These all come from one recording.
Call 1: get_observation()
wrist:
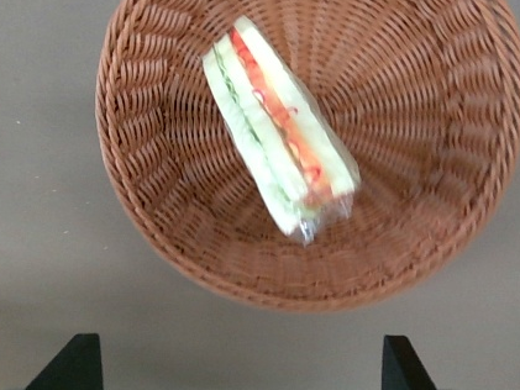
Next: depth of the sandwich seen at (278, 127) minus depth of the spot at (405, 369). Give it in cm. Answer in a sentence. In this image, the sandwich seen at (278, 127) is behind the spot at (405, 369) by roughly 16.0 cm.
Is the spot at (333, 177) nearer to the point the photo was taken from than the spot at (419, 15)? yes
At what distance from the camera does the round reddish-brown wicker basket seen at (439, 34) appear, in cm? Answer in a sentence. The distance from the camera to the round reddish-brown wicker basket seen at (439, 34) is 33.8 cm.
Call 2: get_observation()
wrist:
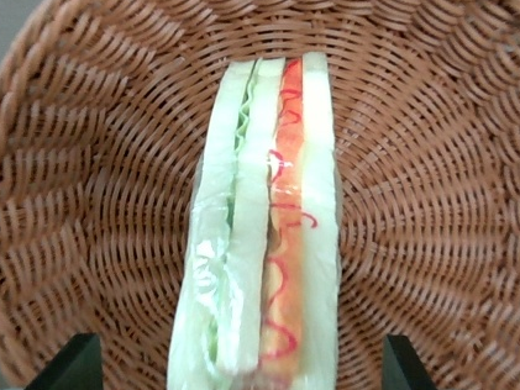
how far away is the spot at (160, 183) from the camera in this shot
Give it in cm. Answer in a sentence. Relative to the camera, the spot at (160, 183) sits at a depth of 24.6 cm.
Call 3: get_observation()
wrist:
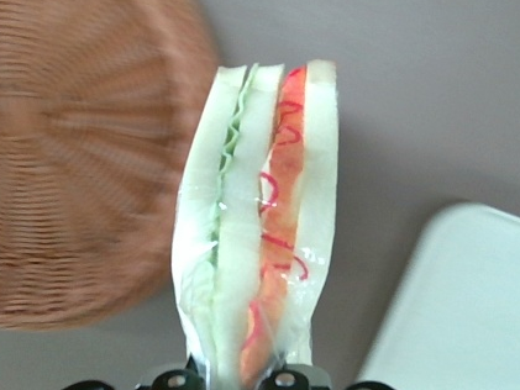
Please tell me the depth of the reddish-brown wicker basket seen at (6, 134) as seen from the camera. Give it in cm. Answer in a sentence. The picture puts the reddish-brown wicker basket seen at (6, 134) at a depth of 34.8 cm.
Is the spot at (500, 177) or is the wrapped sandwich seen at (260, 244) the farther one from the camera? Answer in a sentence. Measured from the camera, the farther of the spot at (500, 177) and the wrapped sandwich seen at (260, 244) is the spot at (500, 177).
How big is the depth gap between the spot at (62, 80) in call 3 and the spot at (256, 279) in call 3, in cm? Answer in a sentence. The camera's distance to the spot at (62, 80) in call 3 is greater than its distance to the spot at (256, 279) in call 3 by 20.0 cm.
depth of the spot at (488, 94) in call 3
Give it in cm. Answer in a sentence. The depth of the spot at (488, 94) in call 3 is 31.1 cm.
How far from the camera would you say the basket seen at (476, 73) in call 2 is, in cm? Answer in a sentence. The picture puts the basket seen at (476, 73) in call 2 at a depth of 22.1 cm.
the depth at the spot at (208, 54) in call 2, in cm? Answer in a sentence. From where the picture was taken, the spot at (208, 54) in call 2 is about 23.6 cm away.
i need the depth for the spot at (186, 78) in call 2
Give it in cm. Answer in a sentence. From the lens, the spot at (186, 78) in call 2 is about 23.8 cm away.
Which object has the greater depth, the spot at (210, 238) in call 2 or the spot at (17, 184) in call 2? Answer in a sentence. Of the spot at (210, 238) in call 2 and the spot at (17, 184) in call 2, the camera is farther from the spot at (17, 184) in call 2.
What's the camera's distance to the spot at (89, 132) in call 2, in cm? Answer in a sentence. The estimated depth of the spot at (89, 132) in call 2 from the camera is 24.0 cm.
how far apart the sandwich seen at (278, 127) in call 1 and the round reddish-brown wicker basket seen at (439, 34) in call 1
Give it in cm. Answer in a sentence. The distance from the sandwich seen at (278, 127) in call 1 to the round reddish-brown wicker basket seen at (439, 34) in call 1 is 15.1 cm.
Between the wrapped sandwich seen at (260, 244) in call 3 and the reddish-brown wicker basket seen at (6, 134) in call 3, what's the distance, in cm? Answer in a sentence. The distance from the wrapped sandwich seen at (260, 244) in call 3 to the reddish-brown wicker basket seen at (6, 134) in call 3 is 28.5 cm.
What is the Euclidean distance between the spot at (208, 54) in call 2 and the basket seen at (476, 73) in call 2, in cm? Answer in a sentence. Measured point to point, the spot at (208, 54) in call 2 and the basket seen at (476, 73) in call 2 are 12.9 cm apart.
